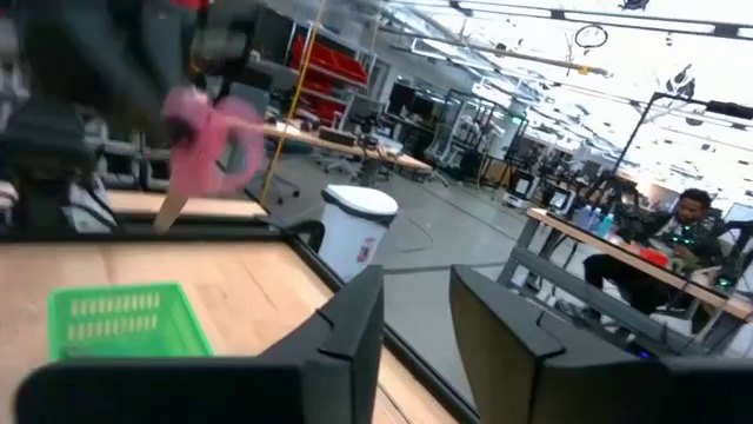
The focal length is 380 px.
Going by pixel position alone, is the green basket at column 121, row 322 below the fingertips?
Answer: yes
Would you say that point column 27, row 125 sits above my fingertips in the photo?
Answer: yes
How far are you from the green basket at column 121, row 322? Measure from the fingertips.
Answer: 40.8 cm
